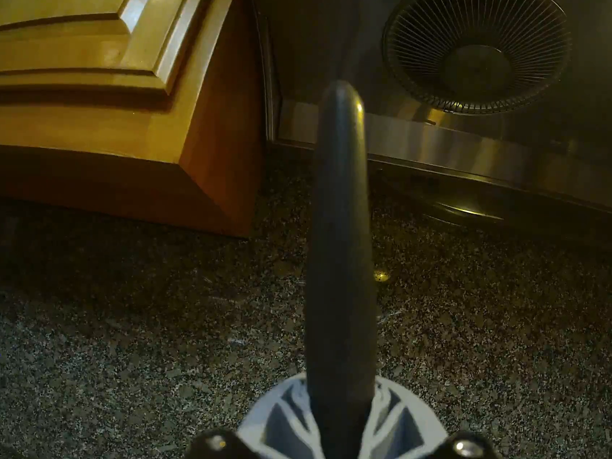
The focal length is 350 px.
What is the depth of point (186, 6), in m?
0.288
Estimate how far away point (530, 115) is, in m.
0.450
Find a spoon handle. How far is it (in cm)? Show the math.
Position in the image: (339, 243)
Endpoints: (305, 299), (376, 299)
Span in pixels = 376 - 305 = 71 px
Physical span ≈ 2.1 cm
Depth = focal length · physical span / span in pixels = 350 · 2.1 / 71 = 10.4 cm
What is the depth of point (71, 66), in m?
0.277
